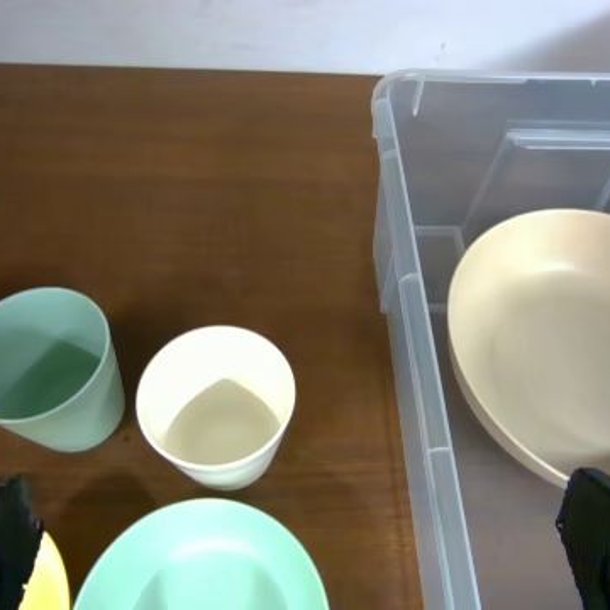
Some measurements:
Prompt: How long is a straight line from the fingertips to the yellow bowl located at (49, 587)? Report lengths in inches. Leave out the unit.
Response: 10.0

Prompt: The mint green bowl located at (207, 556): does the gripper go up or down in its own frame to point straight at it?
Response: down

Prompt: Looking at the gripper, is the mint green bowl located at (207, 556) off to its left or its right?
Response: left

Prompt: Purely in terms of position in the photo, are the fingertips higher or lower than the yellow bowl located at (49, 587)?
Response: higher

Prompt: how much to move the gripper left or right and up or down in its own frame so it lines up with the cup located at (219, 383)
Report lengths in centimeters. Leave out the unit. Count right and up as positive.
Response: [-5.2, -11.8]

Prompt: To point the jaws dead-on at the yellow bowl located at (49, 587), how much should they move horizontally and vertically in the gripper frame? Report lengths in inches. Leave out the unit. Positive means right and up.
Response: [-5.2, -7.2]

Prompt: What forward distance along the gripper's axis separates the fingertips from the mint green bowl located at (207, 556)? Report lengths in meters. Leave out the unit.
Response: 0.140

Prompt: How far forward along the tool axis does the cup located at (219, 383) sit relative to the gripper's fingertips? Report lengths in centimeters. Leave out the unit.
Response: 21.0

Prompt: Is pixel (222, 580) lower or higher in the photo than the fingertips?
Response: lower

